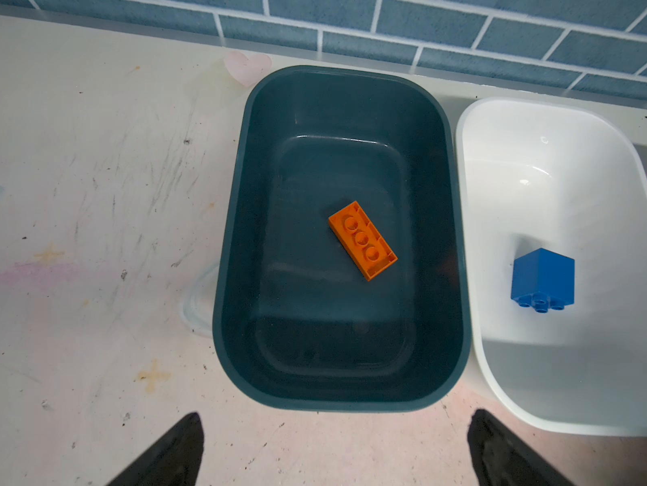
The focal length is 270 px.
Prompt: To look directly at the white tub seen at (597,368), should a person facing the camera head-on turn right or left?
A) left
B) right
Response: A

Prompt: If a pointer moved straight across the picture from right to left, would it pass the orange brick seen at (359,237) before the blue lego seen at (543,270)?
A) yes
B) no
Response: B

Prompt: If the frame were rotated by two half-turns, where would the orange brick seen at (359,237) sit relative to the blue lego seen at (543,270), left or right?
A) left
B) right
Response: A

